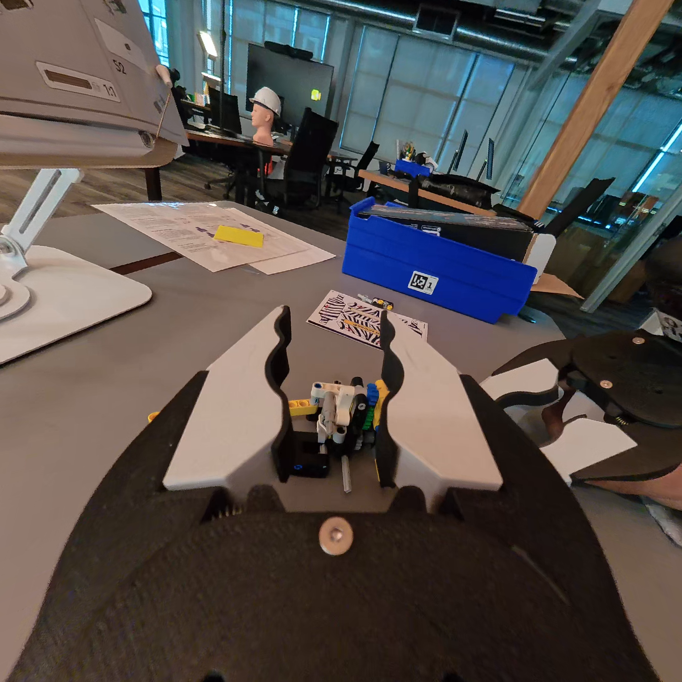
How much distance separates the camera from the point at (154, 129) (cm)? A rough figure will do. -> It's roughly 23 centimetres from the lens.
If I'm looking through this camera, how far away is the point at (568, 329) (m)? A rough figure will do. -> The point at (568, 329) sits about 2.69 metres away.
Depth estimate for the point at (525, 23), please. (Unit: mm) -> I'd say 4067 millimetres.
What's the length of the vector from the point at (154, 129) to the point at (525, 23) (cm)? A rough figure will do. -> Roughly 642 centimetres in a straight line.
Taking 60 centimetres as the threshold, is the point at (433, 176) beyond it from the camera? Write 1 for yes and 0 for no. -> 1
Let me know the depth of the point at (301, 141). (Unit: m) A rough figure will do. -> That's 2.03 metres.
